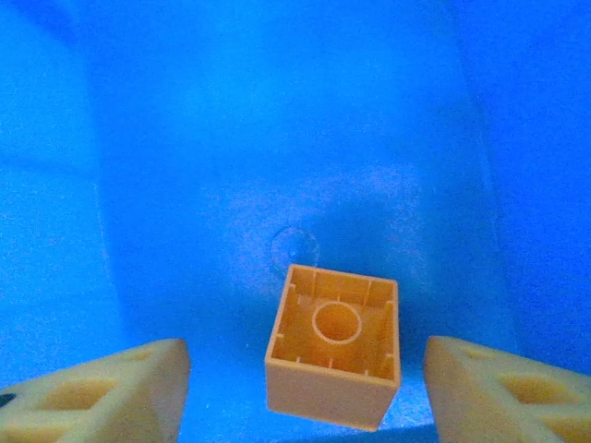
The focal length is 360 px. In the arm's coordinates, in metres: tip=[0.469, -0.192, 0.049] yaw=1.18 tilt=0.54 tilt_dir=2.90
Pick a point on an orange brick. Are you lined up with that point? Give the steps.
Orange brick: pixel (334, 355)
Going straight down, the gripper lands at: (305, 358)
Offset right in the picture: about 0.007 m
Offset up in the picture: about 0.002 m
Picture right, in the arm's axes = (cos(yaw), sin(yaw)) = (cos(1.18), sin(1.18)) = (0.381, 0.925)
Picture up, in the arm's axes = (-sin(yaw), cos(yaw)) = (-0.925, 0.381)
Move = offset right * picture right + offset up * picture up = 0.007 * (0.381, 0.925) + 0.002 * (-0.925, 0.381) = (0.001, 0.007) m
Goal = tip + move = (0.469, -0.192) + (0.001, 0.007) = (0.470, -0.185) m
Distance to move = sqrt(0.001^2 + 0.007^2) = 0.007 m
Lined up (within 0.02 m)? 0.007 < 0.02, so yes
